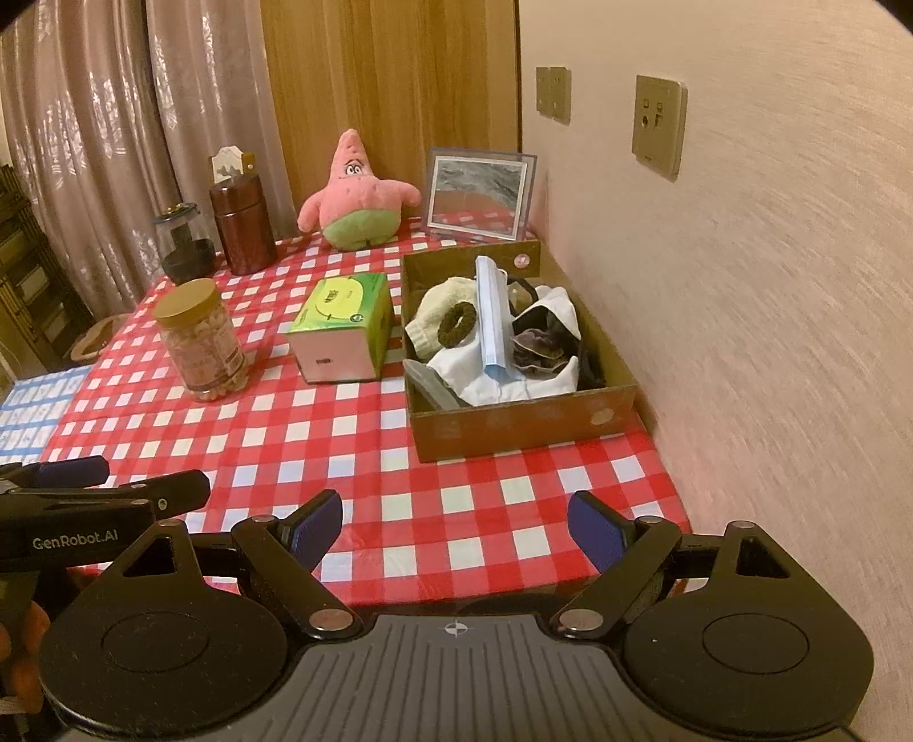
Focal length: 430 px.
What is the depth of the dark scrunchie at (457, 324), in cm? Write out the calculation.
Real size ≈ 5.5 cm
Edges: (440, 342), (473, 305)
Size in the image = √((473 − 440)² + (342 − 305)²) = 50 px
Distance = focal length × real size ÷ size in the image = 430 × 5.5 ÷ 50 = 47.3 cm
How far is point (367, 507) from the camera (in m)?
0.381
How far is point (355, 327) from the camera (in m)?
0.454
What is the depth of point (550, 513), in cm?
36.3
